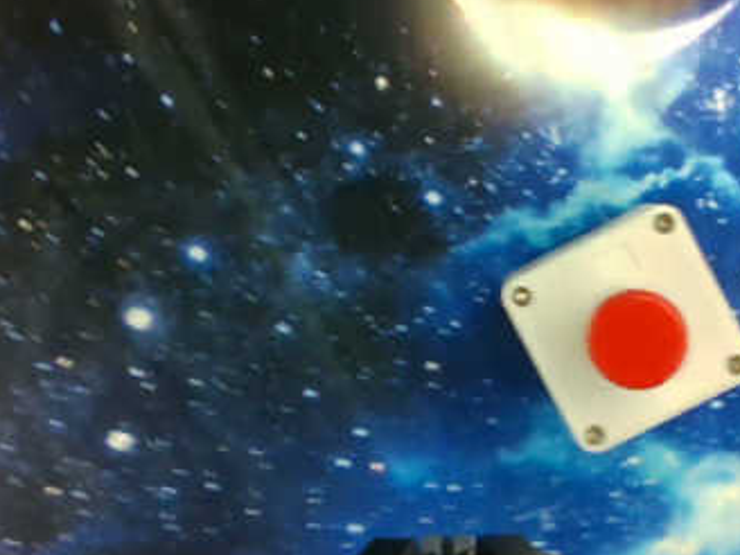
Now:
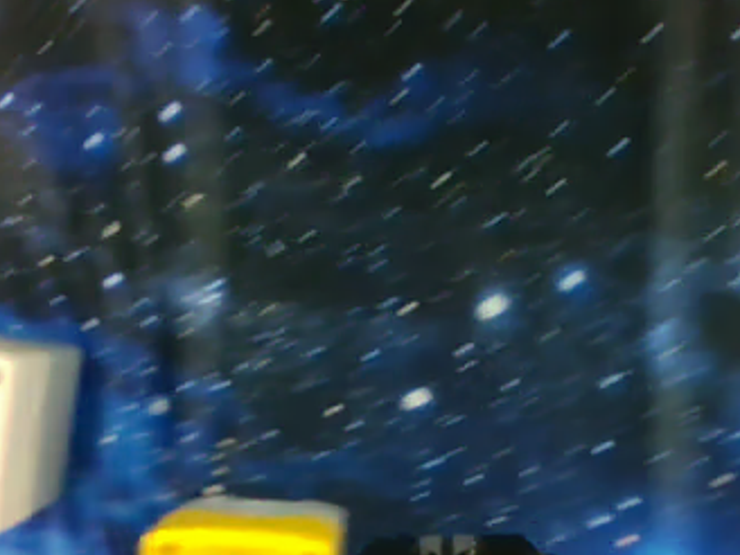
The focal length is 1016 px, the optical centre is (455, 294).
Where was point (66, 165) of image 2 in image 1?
out of view
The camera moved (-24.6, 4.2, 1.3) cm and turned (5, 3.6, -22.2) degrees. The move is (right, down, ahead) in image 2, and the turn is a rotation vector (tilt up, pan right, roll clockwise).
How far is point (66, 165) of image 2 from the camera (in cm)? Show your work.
Same point in image 1: out of view, so can't triangulate
Depth by eye ≈ 41.7 cm
